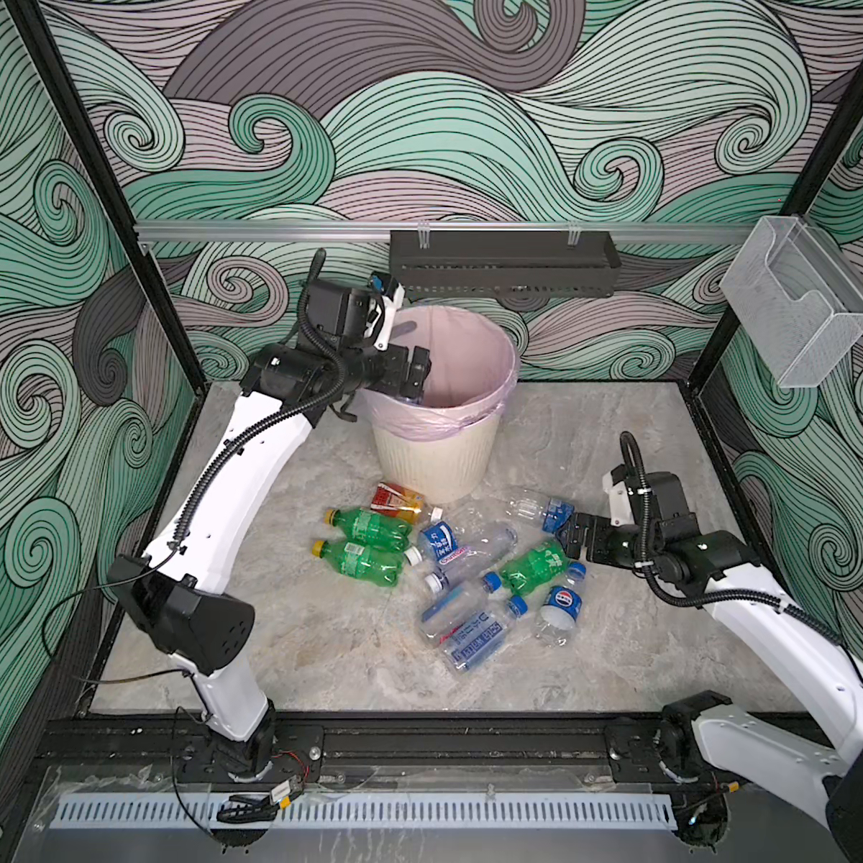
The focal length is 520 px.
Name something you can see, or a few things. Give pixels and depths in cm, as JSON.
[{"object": "white slotted cable duct", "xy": [597, 810], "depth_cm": 70.9}, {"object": "black base rail", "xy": [315, 751], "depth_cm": 74.4}, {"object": "cream ribbed waste bin", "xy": [458, 469], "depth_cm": 93.7}, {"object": "clear Ganten bottle white cap", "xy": [467, 544], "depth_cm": 92.1}]
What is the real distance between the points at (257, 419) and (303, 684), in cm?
52.6
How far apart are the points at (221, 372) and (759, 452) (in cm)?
119.6
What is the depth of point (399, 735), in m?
0.777
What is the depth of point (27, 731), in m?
0.741
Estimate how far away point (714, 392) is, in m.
1.206
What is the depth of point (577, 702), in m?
0.800
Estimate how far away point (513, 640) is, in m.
0.849
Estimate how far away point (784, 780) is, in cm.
51.2
